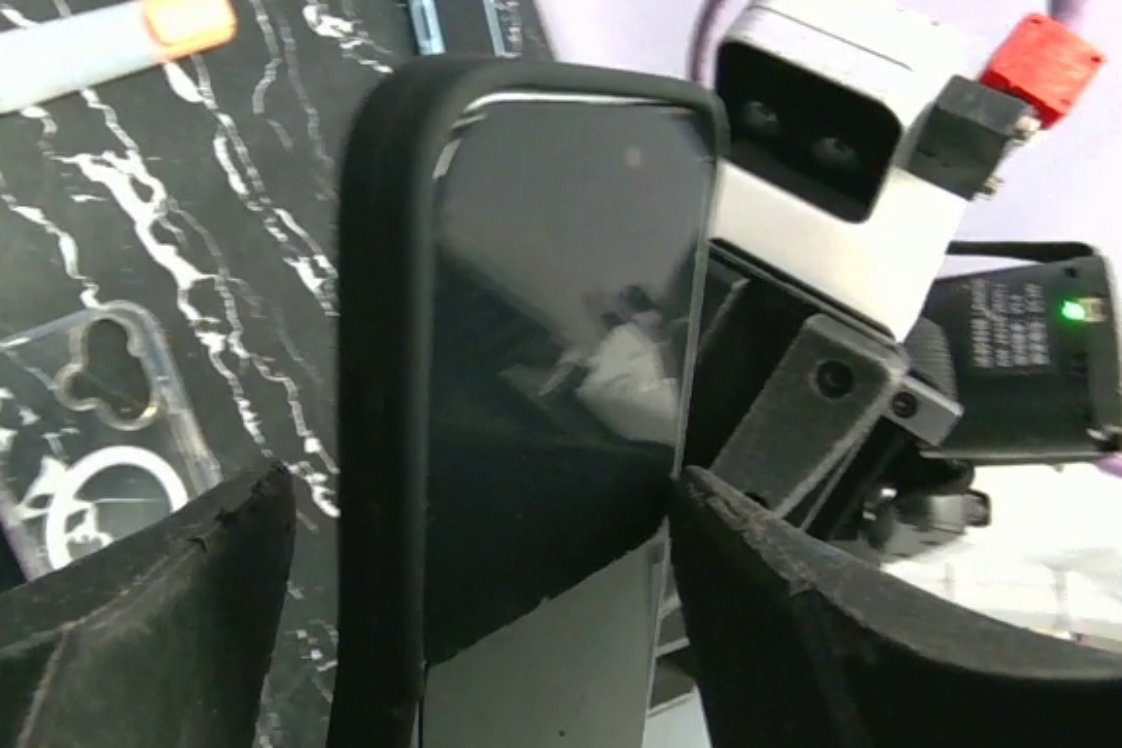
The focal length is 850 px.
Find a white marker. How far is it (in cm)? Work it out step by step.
Location: (92, 45)
Edge pixels: (85, 13), (103, 84)
Apparent span = sqrt((103 - 85)^2 + (84 - 13)^2) = 73 px
True span ≈ 2.5 cm
Depth = focal length * true span / apparent span = 850 * 2.5 / 73 = 29.1 cm
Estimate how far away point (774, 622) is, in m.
0.095
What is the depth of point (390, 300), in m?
0.083
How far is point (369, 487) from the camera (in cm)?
9.0
